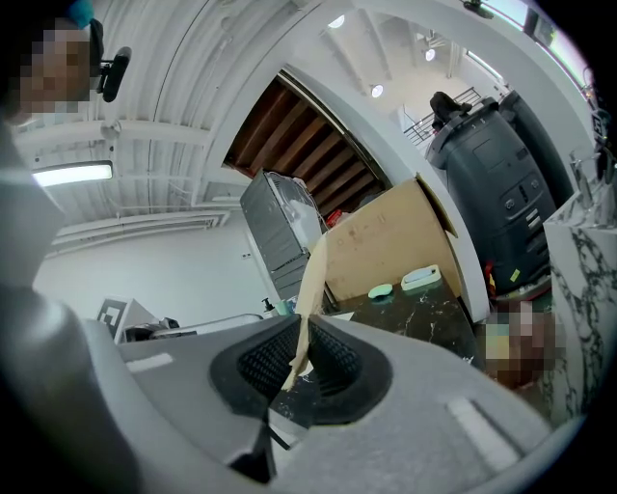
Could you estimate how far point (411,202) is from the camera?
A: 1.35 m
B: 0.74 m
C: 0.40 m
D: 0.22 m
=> C
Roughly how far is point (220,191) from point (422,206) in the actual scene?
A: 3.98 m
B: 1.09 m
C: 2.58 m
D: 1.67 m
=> C
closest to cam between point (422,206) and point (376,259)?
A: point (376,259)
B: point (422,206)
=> B
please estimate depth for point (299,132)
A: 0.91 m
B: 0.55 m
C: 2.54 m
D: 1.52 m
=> D
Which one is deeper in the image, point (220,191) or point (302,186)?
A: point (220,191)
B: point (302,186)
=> A
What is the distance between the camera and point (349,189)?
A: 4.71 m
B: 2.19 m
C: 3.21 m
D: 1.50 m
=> B
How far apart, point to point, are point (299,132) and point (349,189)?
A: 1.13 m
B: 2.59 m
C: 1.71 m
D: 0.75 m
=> A
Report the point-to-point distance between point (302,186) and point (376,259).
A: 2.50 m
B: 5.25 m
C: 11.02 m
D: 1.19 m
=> D
